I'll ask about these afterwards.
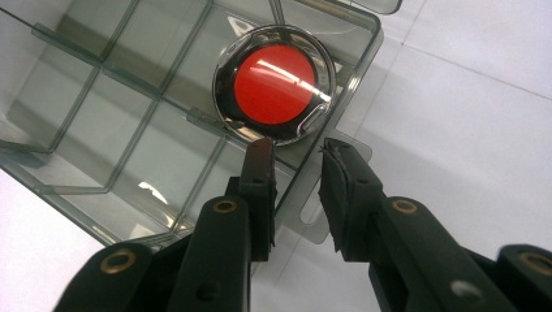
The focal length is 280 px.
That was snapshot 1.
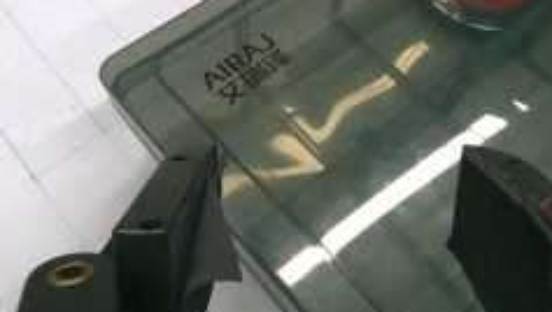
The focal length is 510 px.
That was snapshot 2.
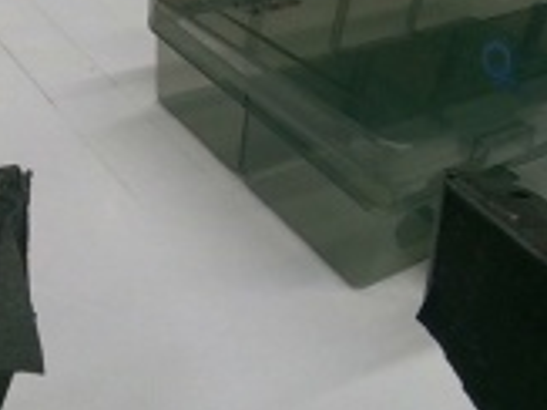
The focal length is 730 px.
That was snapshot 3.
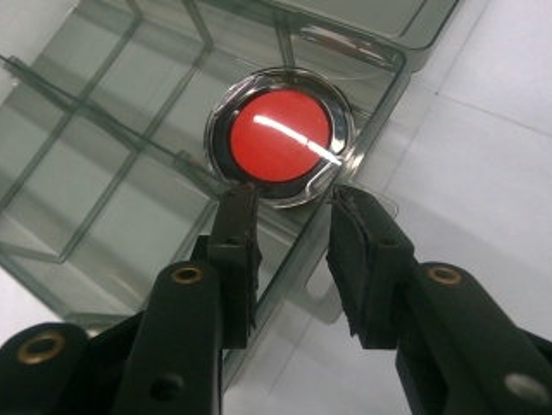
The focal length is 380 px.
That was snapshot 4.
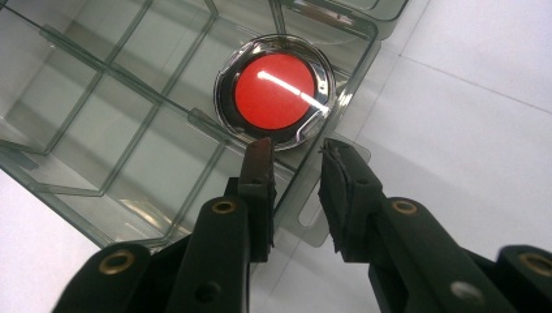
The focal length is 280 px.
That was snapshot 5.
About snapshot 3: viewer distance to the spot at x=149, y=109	11.6 inches
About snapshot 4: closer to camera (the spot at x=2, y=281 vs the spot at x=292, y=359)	the spot at x=292, y=359
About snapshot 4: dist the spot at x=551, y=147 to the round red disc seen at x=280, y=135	4.0 inches
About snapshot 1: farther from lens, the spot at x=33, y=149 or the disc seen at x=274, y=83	the spot at x=33, y=149
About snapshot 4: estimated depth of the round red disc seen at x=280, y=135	5.9 inches
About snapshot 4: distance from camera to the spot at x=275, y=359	5.5 inches
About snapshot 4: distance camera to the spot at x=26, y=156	7.4 inches
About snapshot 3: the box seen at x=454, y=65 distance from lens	11.9 inches
